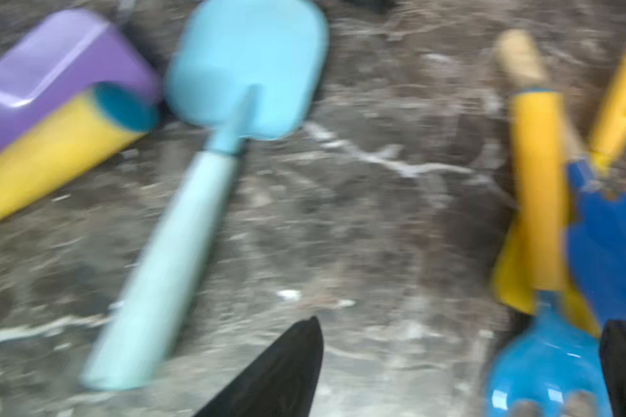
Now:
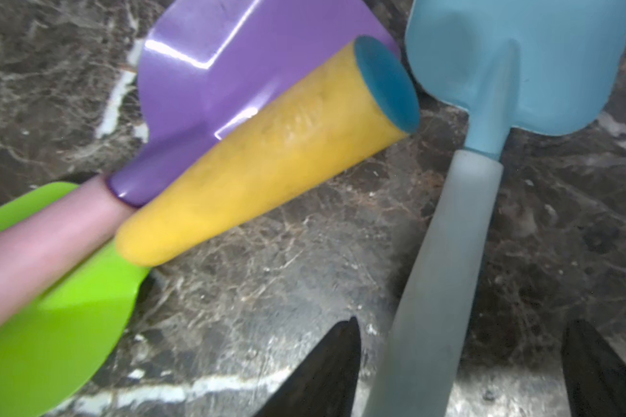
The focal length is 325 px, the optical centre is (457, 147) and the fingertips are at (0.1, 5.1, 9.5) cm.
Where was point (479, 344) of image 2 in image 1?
[221, 282]
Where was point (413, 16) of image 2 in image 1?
[172, 71]
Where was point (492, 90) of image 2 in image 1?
[233, 114]
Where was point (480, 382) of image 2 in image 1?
[221, 308]
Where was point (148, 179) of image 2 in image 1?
out of view
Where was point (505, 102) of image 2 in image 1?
[240, 121]
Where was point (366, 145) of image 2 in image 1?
[105, 144]
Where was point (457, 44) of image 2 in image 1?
[211, 87]
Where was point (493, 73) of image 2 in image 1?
[235, 104]
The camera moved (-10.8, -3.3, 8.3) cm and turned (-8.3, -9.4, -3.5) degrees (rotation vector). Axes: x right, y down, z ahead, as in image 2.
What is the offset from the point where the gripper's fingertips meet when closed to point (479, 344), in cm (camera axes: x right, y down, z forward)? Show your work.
In image 1: (221, 282)
Lens distortion: small
Without the rotation = (221, 282) rotated by (8.3, 9.4, 3.5) degrees = (297, 209)
Disparity in x = 297 - 479 = -182 px
Pixels from centre = 297 - 457 = -160 px
Depth = (focal length · move right - pixels from centre · move ahead) / disparity = (325 · (-10.8) - (-160) · 8.3) / (-182) = (-3510 - (-1328)) / (-182) = -2182 / (-182) = 12.0 cm
Right of the camera ≈ 0.8 cm
Down from the camera ≈ 6.8 cm
From the fingertips = (right, down, depth) - fingertips = (0.8, 6.8, 12.0) - (0.1, 5.1, 9.5) = (0.7, 1.7, 2.5) cm
Between the fingers? no
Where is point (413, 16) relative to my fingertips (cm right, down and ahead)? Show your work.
In image 1: (172, 71)
Lens distortion: small
Without the rotation = (172, 71) rotated by (8.3, 9.4, 3.5) degrees = (251, 17)
Disparity in x = 251 - 413 = -162 px
Pixels from centre = 251 - 457 = -206 px
Depth = (focal length · move right - pixels from centre · move ahead) / disparity = (325 · (-10.8) - (-206) · 8.3) / (-162) = (-3510 - (-1709.8)) / (-162) = -1800.2 / (-162) = 11.1 cm
Right of the camera ≈ -1.5 cm
Down from the camera ≈ -4.2 cm
From the fingertips = (right, down, depth) - fingertips = (-1.5, -4.2, 11.1) - (0.1, 5.1, 9.5) = (-1.6, -9.3, 1.6) cm
Between the fingers? no
